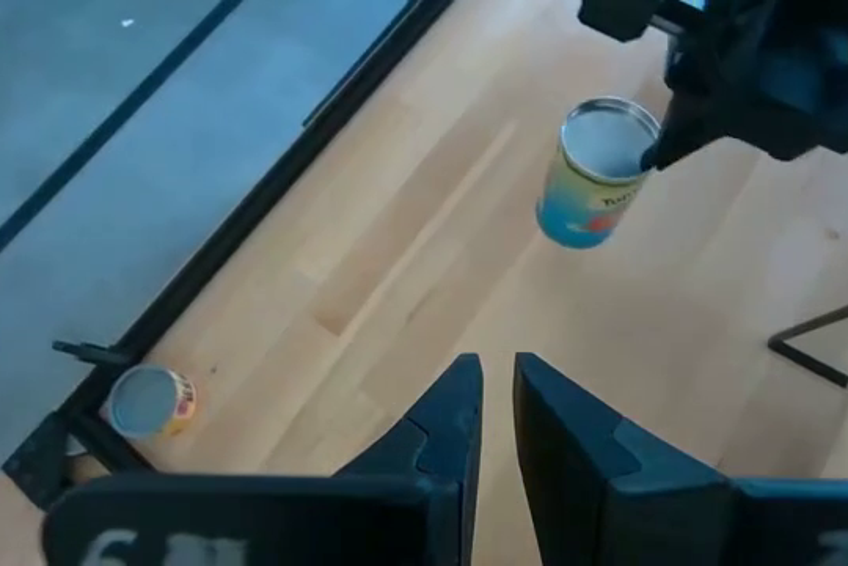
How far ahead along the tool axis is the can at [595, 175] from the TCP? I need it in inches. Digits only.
9.1

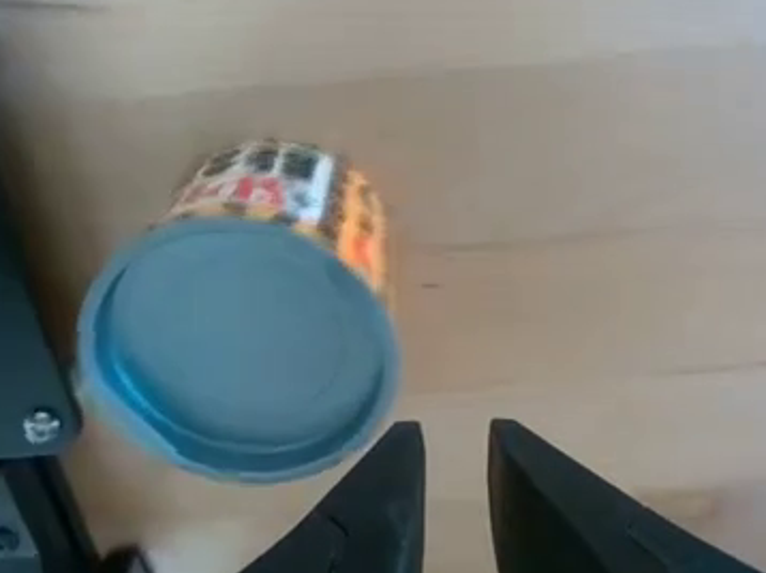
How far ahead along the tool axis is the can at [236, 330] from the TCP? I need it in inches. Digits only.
1.6

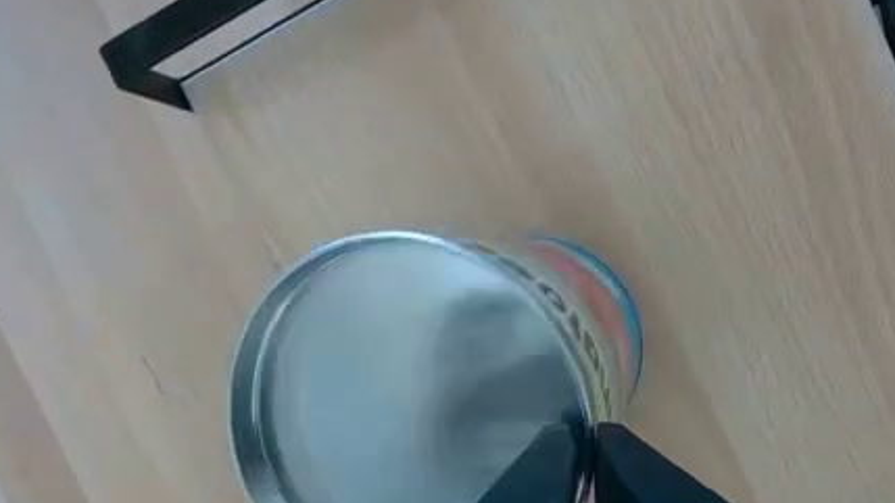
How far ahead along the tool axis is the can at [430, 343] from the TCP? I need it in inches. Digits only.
0.8

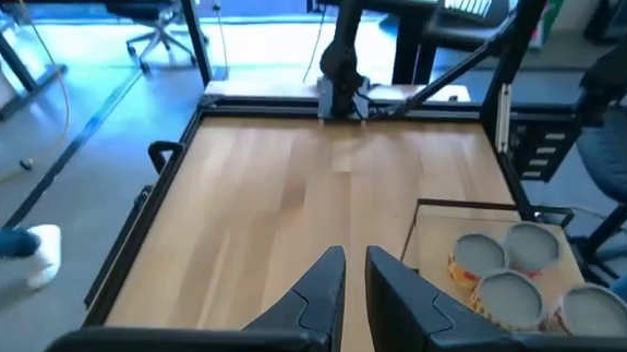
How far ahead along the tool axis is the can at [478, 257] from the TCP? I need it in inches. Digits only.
10.7

